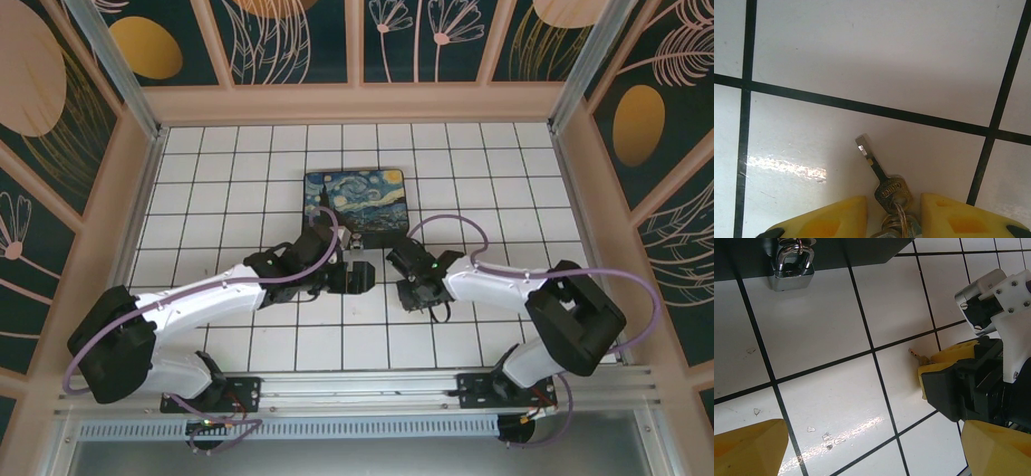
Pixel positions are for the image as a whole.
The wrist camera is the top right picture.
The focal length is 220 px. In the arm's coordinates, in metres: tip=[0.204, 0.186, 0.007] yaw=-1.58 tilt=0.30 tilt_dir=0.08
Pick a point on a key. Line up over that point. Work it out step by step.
Key: at (887, 190)
Spot straight below the gripper: (893, 205)
Gap right in the picture ~ -0.002 m
Gap up in the picture ~ 0.008 m
Picture right, in the arm's axes = (cos(yaw), sin(yaw)) = (cos(-1.58), sin(-1.58)) = (-0.009, -1.000)
Picture up, in the arm's axes = (-sin(yaw), cos(yaw)) = (1.000, -0.009)
Move = gap right * picture right + gap up * picture up = -0.002 * (-0.009, -1.000) + 0.008 * (1.000, -0.009) = (0.008, 0.002) m
Target = tip + move = (0.204, 0.186) + (0.008, 0.002) = (0.212, 0.188) m
Length of the move = sqrt(0.008**2 + 0.002**2) = 0.008 m
Lined up to begin with (within 0.02 m)? 0.008 < 0.02, so yes
